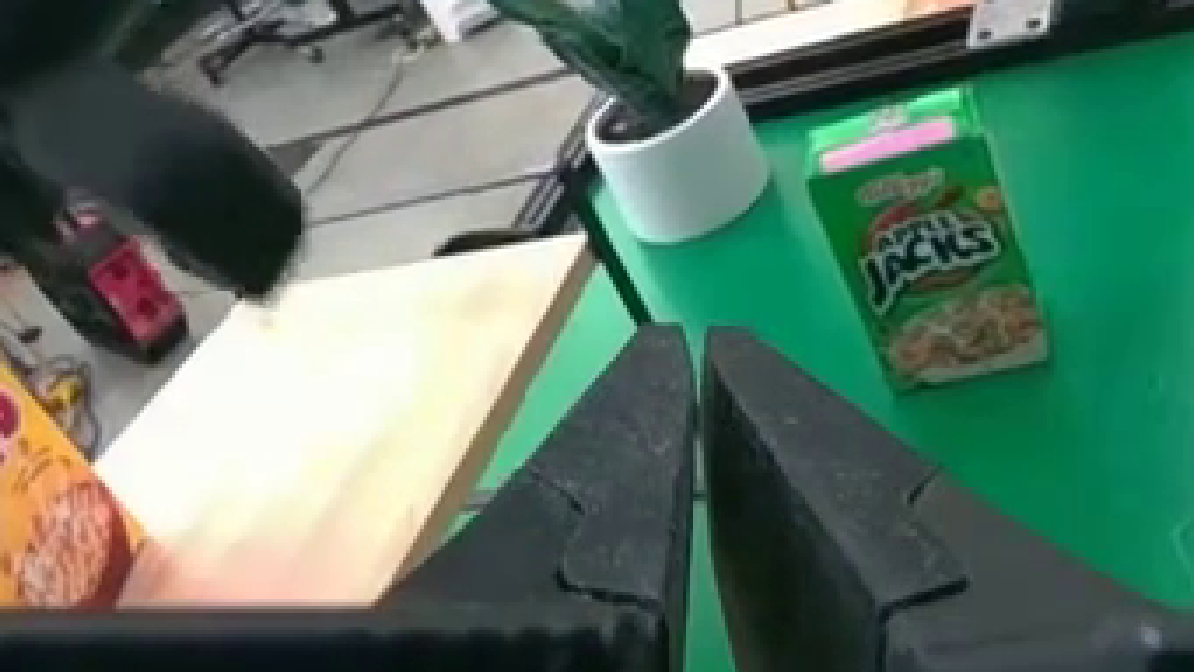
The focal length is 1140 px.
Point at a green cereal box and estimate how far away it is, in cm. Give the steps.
Pixel: (905, 183)
Edge pixels: (842, 272), (1009, 219)
Apparent size = sqrt((1009 - 842)^2 + (272 - 219)^2) = 175 px
True size ≈ 7.1 cm
Depth = focal length * true size / apparent size = 1140 * 7.1 / 175 = 46.3 cm
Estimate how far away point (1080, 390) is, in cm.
47.1
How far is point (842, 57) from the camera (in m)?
0.813
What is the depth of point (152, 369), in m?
3.094
